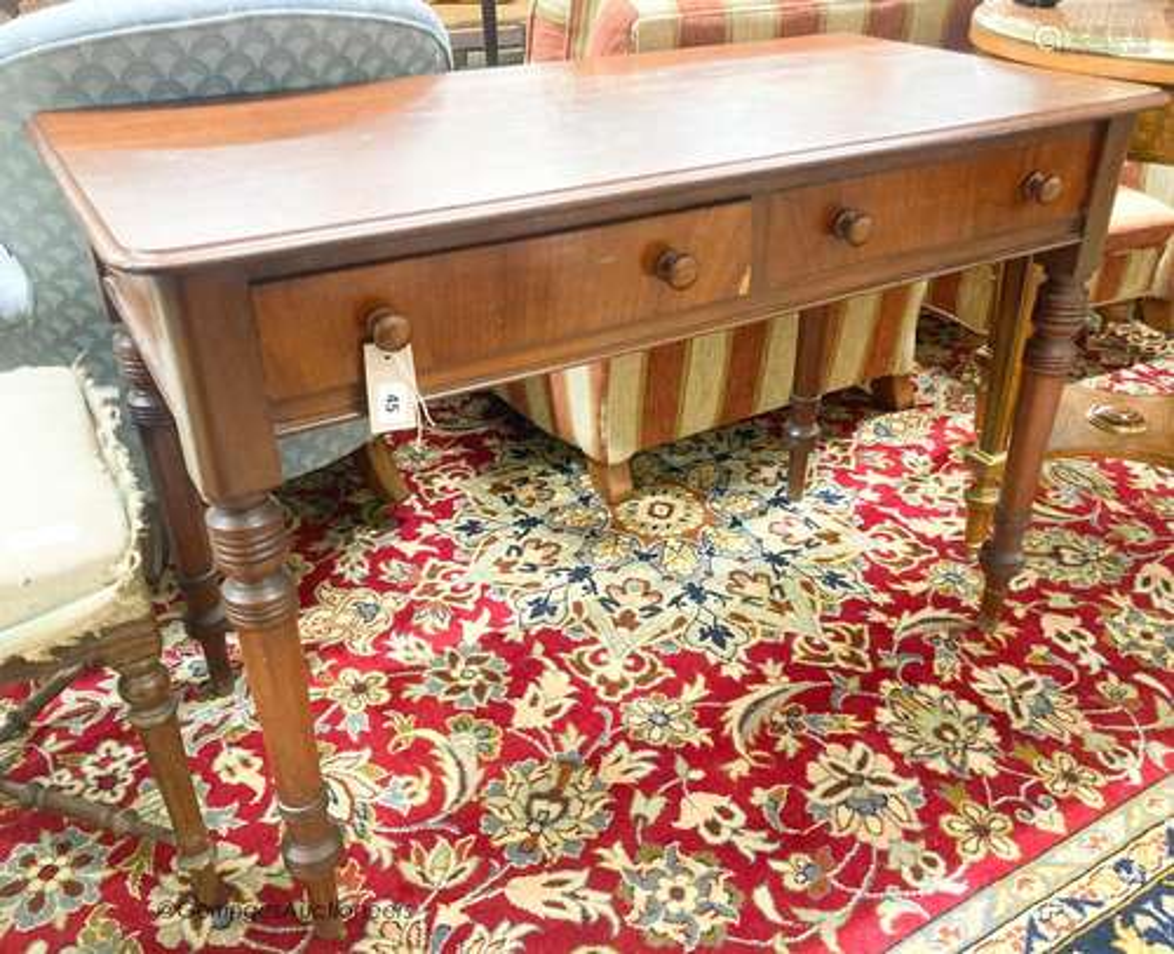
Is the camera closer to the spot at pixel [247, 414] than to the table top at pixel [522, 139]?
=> Yes
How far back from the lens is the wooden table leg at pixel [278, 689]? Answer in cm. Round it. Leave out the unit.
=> 159
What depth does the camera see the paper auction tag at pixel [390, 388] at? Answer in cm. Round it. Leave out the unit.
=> 149
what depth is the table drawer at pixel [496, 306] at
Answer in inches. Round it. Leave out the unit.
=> 60
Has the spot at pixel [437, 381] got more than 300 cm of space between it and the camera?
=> No
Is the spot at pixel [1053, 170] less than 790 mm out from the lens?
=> No
